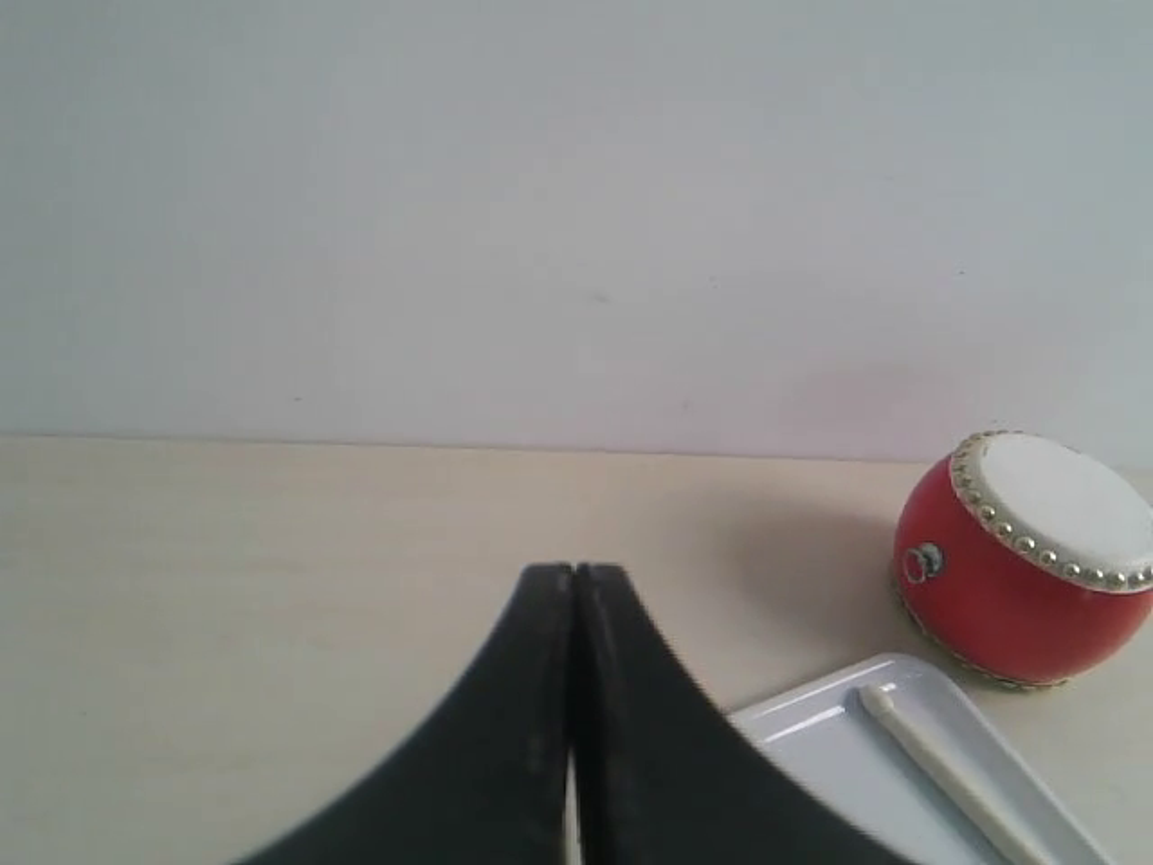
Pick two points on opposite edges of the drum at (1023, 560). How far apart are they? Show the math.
True size ≈ 15.4 cm
Endpoints: (951, 651), (1102, 463)
Apparent size = √((1102 - 951)² + (651 - 463)²) = 241 px
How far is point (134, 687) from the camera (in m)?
0.445
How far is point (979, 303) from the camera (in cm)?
63.7
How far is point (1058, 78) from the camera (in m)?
0.542
